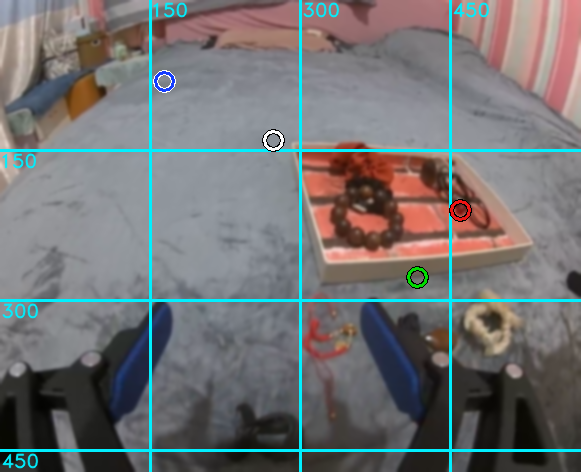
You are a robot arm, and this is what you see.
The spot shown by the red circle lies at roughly 38.0 centimeters from the camera.
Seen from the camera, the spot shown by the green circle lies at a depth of 29.4 centimeters.
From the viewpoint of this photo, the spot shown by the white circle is 49.4 centimeters away.
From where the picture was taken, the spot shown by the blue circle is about 77.0 centimeters away.
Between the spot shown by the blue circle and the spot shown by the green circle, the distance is 91.6 centimeters.
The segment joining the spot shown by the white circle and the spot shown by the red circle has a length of 34.3 centimeters.
